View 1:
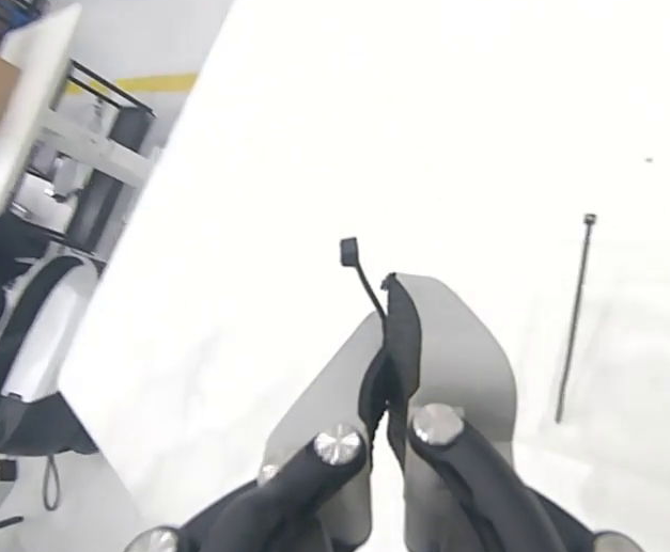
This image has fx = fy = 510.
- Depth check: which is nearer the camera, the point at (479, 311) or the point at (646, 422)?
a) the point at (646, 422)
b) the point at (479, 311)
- a
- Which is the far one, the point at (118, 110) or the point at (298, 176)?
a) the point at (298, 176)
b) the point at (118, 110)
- b
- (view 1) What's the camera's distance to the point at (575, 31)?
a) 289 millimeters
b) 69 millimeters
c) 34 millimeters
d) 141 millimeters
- a
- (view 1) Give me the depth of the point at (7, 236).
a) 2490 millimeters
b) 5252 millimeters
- a
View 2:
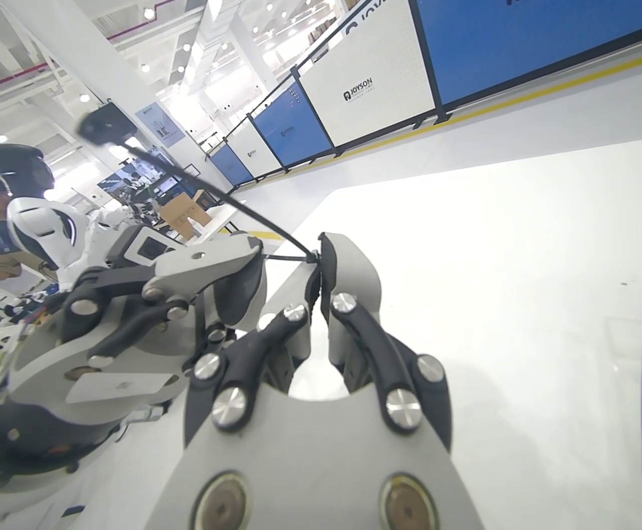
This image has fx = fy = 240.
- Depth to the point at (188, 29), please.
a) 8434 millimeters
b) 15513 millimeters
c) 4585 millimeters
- c
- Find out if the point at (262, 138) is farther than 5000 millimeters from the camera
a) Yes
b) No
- b
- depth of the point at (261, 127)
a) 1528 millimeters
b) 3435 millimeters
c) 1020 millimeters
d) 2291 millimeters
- b
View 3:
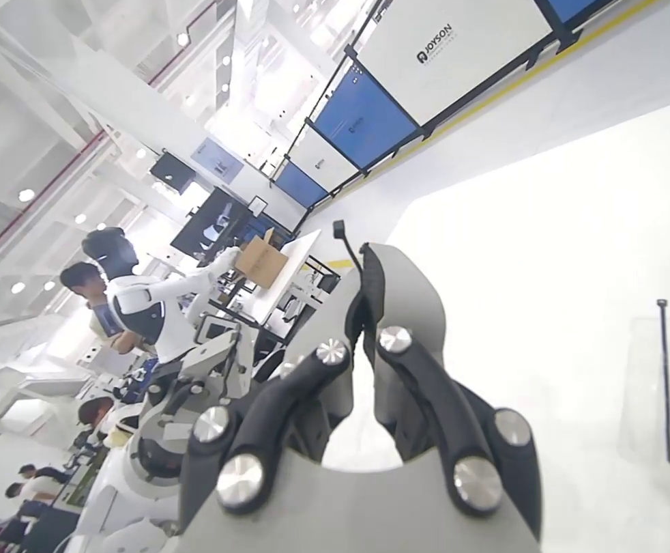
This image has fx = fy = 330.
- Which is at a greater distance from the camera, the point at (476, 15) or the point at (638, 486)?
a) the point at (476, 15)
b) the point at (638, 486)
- a
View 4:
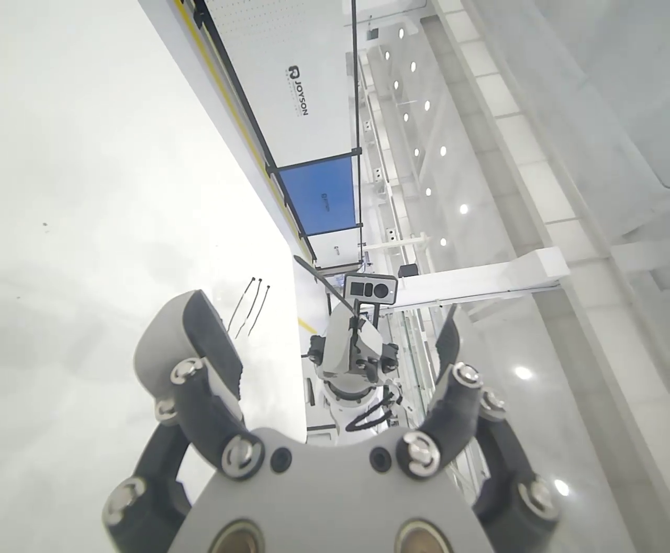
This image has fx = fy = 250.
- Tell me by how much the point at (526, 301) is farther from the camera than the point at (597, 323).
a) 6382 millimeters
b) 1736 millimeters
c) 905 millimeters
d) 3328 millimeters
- c
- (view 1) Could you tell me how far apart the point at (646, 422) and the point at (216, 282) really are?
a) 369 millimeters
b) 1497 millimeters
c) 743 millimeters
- a
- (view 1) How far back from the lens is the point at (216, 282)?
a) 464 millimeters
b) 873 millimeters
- a
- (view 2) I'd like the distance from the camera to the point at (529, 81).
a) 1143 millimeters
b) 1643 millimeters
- b
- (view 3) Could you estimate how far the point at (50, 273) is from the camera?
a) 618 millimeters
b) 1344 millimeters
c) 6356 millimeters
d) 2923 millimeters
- c
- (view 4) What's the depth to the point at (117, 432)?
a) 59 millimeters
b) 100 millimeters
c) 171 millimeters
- c
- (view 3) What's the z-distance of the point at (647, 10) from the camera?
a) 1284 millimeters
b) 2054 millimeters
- a
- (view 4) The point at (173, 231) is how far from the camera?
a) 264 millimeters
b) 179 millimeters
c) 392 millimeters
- a
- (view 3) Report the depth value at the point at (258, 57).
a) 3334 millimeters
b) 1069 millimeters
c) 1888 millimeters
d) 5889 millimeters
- d
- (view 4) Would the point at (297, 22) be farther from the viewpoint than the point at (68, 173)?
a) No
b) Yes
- b
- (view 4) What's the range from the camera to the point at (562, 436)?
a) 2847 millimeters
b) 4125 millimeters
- a
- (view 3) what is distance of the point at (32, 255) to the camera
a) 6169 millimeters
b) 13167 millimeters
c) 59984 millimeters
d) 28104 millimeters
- a
